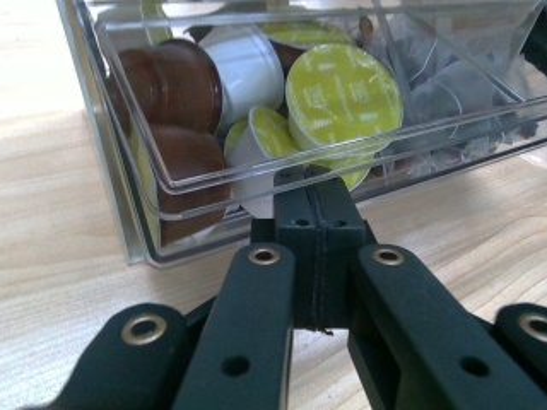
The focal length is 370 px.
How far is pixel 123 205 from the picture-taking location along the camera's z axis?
16.6 cm

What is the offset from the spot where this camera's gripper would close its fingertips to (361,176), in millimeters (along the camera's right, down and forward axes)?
(25, -18, 44)

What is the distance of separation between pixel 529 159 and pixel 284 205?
0.310 metres

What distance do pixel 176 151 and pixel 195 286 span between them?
3.44 inches

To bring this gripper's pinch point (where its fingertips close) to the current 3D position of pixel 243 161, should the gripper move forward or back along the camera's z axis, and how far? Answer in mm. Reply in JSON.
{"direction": "forward", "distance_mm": 40}

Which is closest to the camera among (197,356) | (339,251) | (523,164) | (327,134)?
(197,356)

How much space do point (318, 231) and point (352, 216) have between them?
0.44 inches

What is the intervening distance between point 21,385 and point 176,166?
0.383 feet

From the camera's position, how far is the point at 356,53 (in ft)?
0.548

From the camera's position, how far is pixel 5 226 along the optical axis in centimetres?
19.3

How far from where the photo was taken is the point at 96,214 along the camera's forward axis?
0.208 meters

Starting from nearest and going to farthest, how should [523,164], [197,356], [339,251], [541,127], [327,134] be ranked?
[197,356]
[339,251]
[327,134]
[541,127]
[523,164]

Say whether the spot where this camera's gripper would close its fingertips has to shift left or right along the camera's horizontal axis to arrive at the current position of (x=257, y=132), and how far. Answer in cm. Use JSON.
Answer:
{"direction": "left", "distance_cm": 1.9}

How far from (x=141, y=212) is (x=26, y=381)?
0.331ft

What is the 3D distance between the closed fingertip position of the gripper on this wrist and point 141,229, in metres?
0.055

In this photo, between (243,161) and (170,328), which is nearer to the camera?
(170,328)

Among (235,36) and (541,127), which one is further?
(541,127)

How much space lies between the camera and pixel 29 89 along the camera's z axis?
25.4 cm

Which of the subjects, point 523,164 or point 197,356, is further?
point 523,164

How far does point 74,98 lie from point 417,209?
0.823ft

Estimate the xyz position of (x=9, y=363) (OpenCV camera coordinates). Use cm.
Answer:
(-11.3, 6.8, 15.9)

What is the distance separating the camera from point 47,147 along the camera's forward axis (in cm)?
22.8

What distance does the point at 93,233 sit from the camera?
20.0 centimetres

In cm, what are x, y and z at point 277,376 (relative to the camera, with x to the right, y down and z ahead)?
(0.1, 2.3, 4.9)

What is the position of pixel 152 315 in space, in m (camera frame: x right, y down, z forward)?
(-0.021, 0.019, 0.063)

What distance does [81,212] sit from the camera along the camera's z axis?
20.6 centimetres

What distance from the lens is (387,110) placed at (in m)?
0.162
